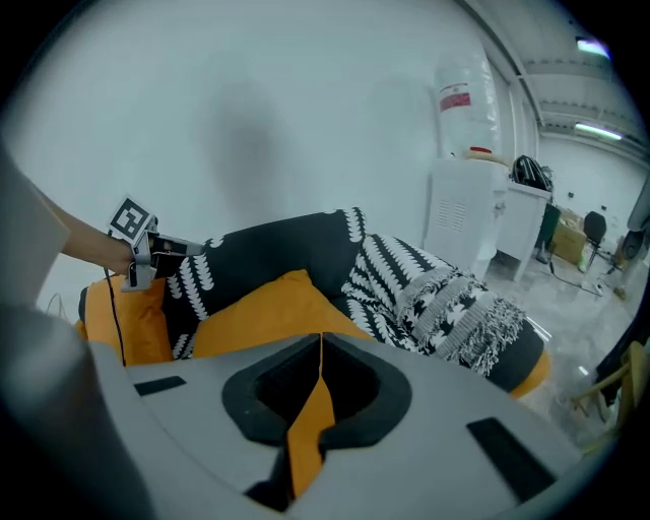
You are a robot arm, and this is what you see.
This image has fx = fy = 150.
Question: what depth is the point at (x=342, y=246) at
A) 103.3 cm
B) 26.6 cm
C) 52.4 cm
D) 203.8 cm
Answer: C) 52.4 cm

Question: In this image, which is closer: the point at (x=400, y=235) or the point at (x=202, y=192)?
A) the point at (x=202, y=192)
B) the point at (x=400, y=235)
Answer: A) the point at (x=202, y=192)

Question: What depth does the camera see the point at (x=381, y=248) at?
A) 77.3 cm
B) 46.5 cm
Answer: B) 46.5 cm

Question: Please report the distance between the lens and the point at (x=408, y=211).
A) 67.5 cm
B) 48.0 cm
C) 95.0 cm
Answer: A) 67.5 cm

Question: Depth to the point at (x=269, y=214), please.
A) 90.1 cm
B) 50.1 cm
Answer: B) 50.1 cm

Question: I want to know how far the point at (x=381, y=248) is from the point at (x=269, y=214).
A) 11.7 cm
B) 21.3 cm
C) 38.7 cm
Answer: C) 38.7 cm

